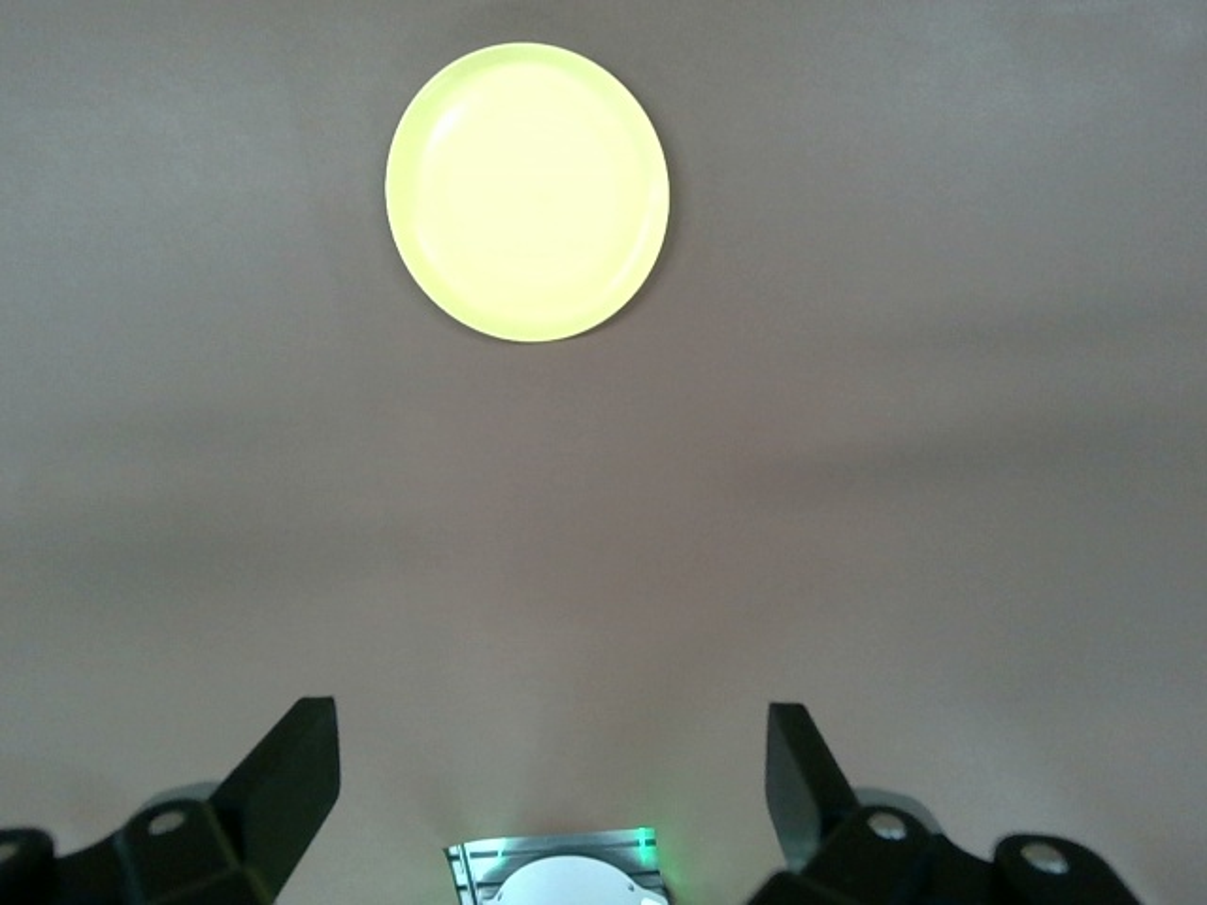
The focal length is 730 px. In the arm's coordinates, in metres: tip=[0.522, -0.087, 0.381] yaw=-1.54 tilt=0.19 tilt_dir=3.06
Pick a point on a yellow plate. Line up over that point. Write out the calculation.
Yellow plate: pixel (525, 170)
Where the gripper would land: (597, 379)
Error right in the picture ≈ -0.045 m
Error up in the picture ≈ 0.141 m
Picture right, in the arm's axes = (cos(yaw), sin(yaw)) = (cos(-1.54), sin(-1.54)) = (0.031, -1.000)
Picture up, in the arm's axes = (-sin(yaw), cos(yaw)) = (1.000, 0.031)
Move = error right × picture right + error up × picture up = -0.045 × (0.031, -1.000) + 0.141 × (1.000, 0.031) = (0.140, 0.049) m
New position = tip + move = (0.522, -0.087) + (0.140, 0.049) = (0.662, -0.038) m
Distance to move = √(0.140² + 0.049²) = 0.148 m
Lined up before moving (within 0.02 m)? 0.148 ≥ 0.02, so no
